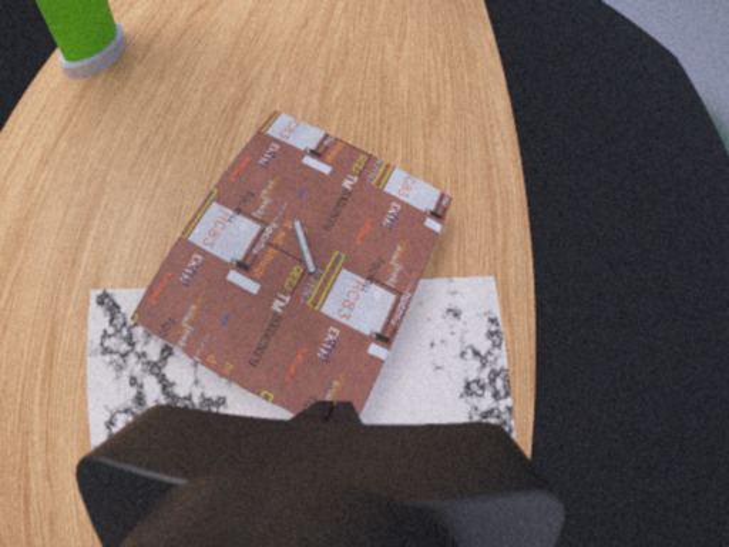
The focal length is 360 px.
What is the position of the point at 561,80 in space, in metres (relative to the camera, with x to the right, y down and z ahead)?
(1.242, -1.215, 1.800)

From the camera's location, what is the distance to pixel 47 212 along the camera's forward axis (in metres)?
0.24

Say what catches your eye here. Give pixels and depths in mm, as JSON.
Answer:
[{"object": "box", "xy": [264, 284], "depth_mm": 241}]

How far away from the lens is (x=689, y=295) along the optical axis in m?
1.54

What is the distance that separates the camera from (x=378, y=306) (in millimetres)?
254

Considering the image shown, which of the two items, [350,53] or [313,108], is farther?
[350,53]

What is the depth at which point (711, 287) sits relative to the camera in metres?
1.64

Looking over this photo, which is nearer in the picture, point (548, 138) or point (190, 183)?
point (190, 183)

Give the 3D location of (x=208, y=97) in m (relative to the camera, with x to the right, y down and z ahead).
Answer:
(-0.156, -0.176, 0.307)

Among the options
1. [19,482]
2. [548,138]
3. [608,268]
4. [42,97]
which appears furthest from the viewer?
[548,138]

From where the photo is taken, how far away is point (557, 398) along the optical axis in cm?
116.6

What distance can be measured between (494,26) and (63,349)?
2.55 metres

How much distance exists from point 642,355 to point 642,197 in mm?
963

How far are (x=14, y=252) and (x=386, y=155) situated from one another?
1.224ft

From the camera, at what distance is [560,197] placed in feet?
4.78

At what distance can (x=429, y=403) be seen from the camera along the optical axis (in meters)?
0.26

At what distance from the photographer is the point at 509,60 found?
67.69 inches

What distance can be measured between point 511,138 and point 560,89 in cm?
197.3
